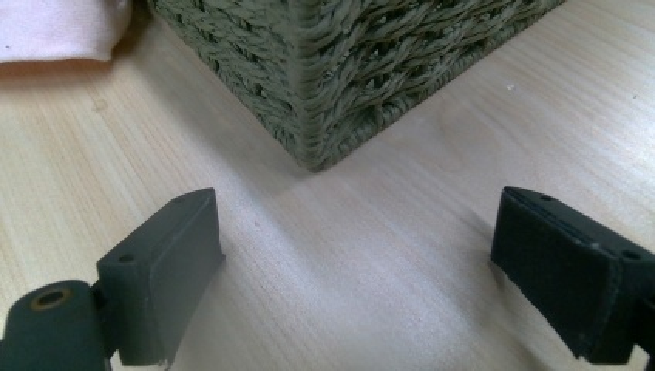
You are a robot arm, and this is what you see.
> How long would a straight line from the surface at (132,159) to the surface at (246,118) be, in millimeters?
About 42 mm
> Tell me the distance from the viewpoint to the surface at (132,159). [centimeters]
About 11.7 cm
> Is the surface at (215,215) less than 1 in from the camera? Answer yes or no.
No
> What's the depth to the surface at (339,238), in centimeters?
About 10.2 cm
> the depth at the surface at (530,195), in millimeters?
About 79 mm
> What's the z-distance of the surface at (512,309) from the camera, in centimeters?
About 9.2 cm
